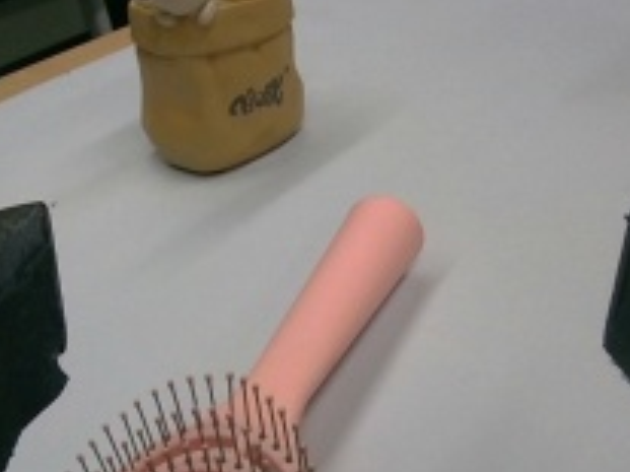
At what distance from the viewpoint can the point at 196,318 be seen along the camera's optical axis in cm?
24.4

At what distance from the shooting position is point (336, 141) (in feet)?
1.133

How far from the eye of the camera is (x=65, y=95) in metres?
0.430

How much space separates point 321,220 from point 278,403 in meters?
0.120

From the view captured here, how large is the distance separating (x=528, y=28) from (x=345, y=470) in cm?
35.5

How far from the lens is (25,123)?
401 millimetres

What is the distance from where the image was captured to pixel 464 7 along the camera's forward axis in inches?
19.32

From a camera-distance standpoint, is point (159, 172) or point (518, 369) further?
point (159, 172)

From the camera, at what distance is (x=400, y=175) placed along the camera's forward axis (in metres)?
0.314

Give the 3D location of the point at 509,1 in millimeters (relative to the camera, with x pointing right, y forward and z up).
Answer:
(141, 493, 170)

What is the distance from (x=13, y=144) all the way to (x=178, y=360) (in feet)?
0.722

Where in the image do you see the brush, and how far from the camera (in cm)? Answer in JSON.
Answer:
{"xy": [257, 461], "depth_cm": 16.5}

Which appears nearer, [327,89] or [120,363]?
[120,363]

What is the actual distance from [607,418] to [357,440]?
0.241ft

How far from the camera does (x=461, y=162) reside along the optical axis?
31.7 centimetres

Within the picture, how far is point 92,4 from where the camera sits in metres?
1.782

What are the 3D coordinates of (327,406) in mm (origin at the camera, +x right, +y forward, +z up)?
(4, 206, -54)

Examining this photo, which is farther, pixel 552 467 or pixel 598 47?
pixel 598 47
